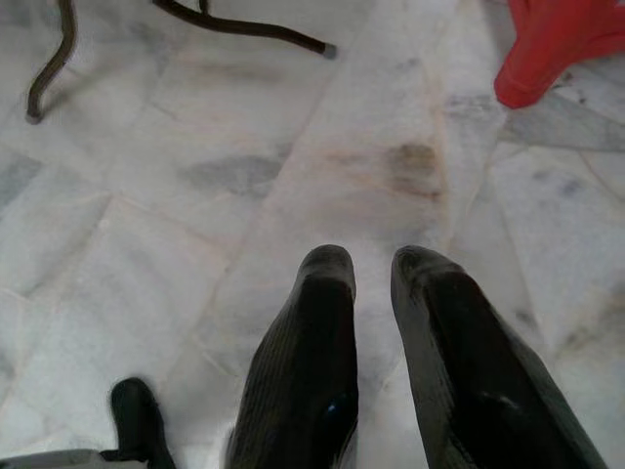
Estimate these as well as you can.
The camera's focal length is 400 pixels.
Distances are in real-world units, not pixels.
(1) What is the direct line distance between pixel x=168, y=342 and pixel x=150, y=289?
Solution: Approximately 0.099m.
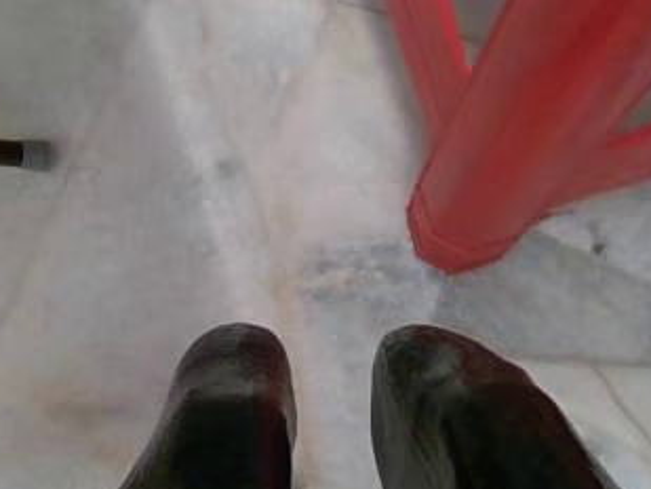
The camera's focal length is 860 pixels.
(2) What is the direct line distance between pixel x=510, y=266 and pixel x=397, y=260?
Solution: Approximately 0.089m.
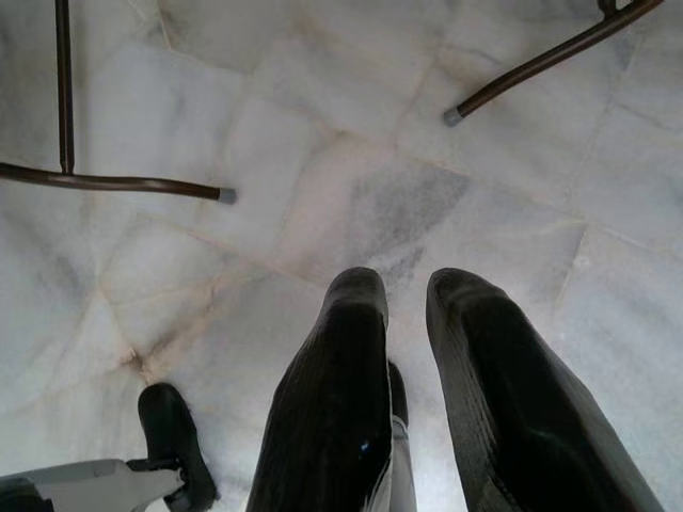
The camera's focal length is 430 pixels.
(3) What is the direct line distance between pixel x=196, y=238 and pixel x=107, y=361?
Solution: Approximately 0.244m.
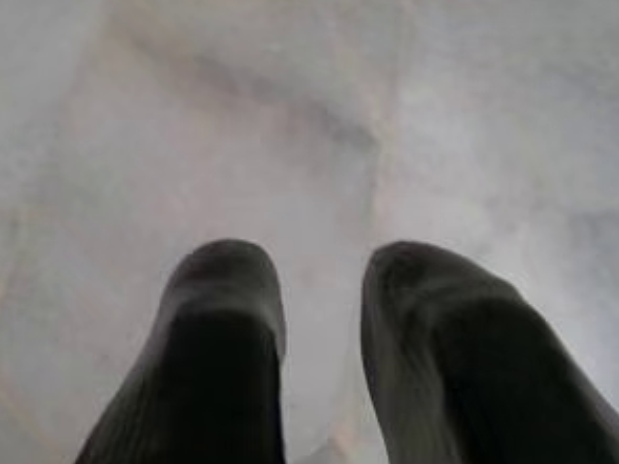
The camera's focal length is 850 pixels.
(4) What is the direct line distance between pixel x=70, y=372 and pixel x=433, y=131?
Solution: Approximately 0.352m.
